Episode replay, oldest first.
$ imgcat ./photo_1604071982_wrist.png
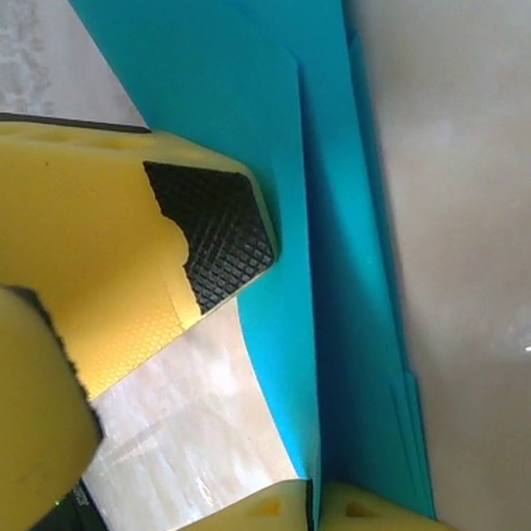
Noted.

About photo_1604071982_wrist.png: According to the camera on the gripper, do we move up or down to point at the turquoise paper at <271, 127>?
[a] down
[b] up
b
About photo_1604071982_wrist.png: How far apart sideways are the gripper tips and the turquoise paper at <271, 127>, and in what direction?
0.006 m to the left.
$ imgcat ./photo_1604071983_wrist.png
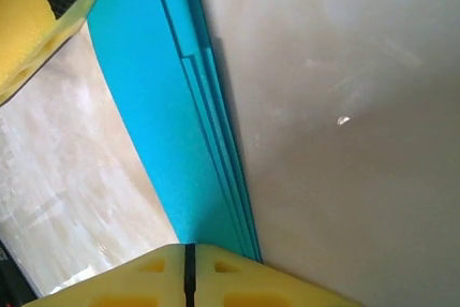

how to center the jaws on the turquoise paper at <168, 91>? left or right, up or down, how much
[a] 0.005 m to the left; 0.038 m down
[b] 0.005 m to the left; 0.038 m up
b
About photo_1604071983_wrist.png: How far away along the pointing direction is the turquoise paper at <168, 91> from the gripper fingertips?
0.010 m.
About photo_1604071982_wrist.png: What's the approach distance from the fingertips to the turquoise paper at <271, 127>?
0.011 m.
